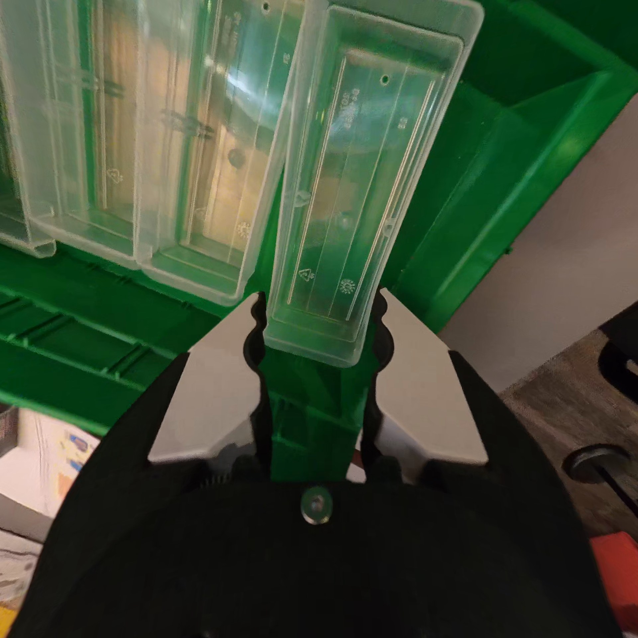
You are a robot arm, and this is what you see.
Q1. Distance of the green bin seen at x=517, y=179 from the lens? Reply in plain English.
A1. Somewhere near 108 mm.

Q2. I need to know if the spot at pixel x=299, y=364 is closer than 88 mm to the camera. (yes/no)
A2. No.

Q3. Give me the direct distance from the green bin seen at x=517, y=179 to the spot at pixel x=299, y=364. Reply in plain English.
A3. 162 mm

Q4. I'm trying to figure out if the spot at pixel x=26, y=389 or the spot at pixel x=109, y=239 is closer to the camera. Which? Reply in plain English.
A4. It looks like the spot at pixel x=26, y=389 is nearer.

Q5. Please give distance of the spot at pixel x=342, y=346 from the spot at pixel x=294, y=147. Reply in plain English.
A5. It's about 102 mm.

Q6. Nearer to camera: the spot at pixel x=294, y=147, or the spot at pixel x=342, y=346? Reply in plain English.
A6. Going with the spot at pixel x=294, y=147.

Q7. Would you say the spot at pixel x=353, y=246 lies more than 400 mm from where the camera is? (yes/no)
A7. No.

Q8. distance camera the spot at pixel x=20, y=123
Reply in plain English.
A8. I'd say 123 mm.

